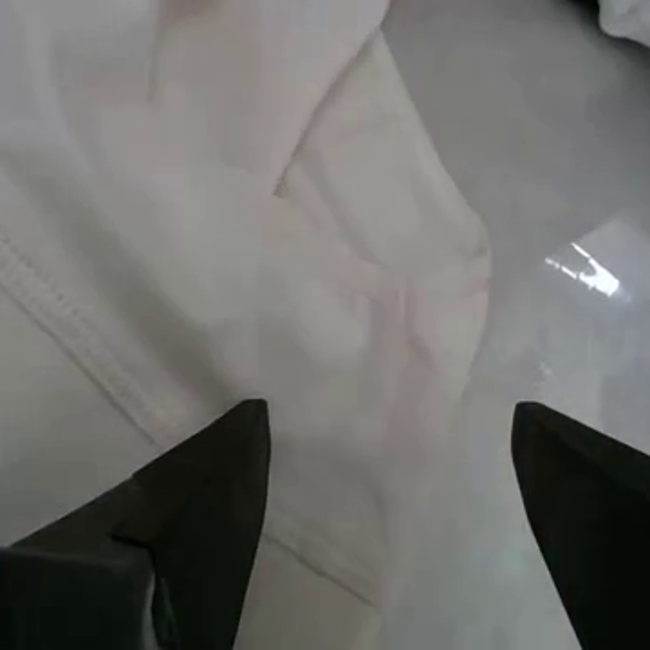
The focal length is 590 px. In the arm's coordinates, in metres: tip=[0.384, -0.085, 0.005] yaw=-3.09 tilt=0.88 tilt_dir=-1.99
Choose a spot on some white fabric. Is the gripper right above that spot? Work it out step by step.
White fabric: pixel (203, 246)
Where the gripper would land: (316, 460)
Gap right in the picture ~ -0.031 m
Gap up in the picture ~ 0.047 m
Picture right, in the arm's axes = (cos(yaw), sin(yaw)) = (cos(-3.09), sin(-3.09)) = (-0.999, -0.052)
Picture up, in the arm's axes = (-sin(yaw), cos(yaw)) = (0.052, -0.999)
Move = gap right * picture right + gap up * picture up = -0.031 * (-0.999, -0.052) + 0.047 * (0.052, -0.999) = (0.033, -0.045) m
Goal = tip + move = (0.384, -0.085) + (0.033, -0.045) = (0.417, -0.130) m
Distance to move = sqrt(0.033**2 + (-0.045)**2) = 0.056 m
Lined up (within 0.02 m)? 0.056 >= 0.02, so no
